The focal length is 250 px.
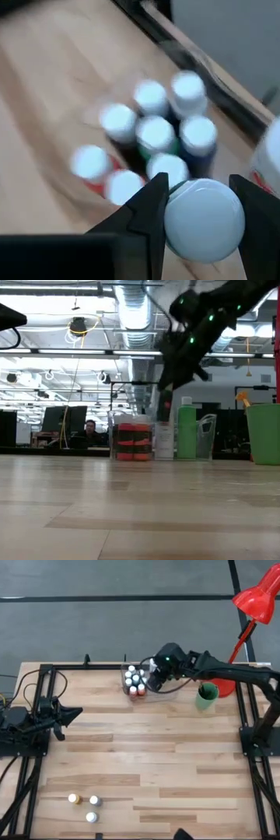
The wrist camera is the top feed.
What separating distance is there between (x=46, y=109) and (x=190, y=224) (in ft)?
1.084

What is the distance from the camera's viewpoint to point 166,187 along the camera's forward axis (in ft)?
0.299

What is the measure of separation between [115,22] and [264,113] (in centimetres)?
27.9

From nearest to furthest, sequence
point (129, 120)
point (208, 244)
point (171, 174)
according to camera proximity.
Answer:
point (208, 244), point (171, 174), point (129, 120)

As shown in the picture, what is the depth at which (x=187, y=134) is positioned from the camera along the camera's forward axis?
199 mm

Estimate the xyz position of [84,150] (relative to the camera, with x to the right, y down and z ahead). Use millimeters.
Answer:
(-43, 8, 209)

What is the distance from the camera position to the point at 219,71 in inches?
13.16

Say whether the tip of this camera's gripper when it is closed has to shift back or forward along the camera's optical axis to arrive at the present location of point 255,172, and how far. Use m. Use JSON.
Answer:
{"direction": "forward", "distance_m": 0.070}

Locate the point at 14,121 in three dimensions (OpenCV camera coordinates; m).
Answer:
(-0.168, -0.025, 0.370)

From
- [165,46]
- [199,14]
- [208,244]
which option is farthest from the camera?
[199,14]

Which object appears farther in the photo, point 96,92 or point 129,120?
point 96,92

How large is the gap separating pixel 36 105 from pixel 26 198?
13.0 centimetres

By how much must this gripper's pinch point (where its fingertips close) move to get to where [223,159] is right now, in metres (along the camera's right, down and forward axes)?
(0.073, 0.003, 0.184)

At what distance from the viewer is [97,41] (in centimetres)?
41.2

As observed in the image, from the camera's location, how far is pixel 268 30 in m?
1.393

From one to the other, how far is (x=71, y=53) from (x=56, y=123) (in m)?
0.122

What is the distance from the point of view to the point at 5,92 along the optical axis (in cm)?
39.6

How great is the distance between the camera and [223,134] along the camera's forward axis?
304mm

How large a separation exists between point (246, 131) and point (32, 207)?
26.7cm

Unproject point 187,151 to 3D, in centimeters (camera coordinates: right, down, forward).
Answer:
(3.9, 0.9, 20.5)

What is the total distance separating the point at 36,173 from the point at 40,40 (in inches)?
8.99

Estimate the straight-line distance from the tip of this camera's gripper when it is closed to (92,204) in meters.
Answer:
0.213

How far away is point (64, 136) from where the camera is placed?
0.345 metres

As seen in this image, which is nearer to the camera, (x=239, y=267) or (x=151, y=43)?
(x=239, y=267)

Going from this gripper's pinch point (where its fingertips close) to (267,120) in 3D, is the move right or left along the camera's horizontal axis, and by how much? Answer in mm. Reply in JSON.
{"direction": "right", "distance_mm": 126}

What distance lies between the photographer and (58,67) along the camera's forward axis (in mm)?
400
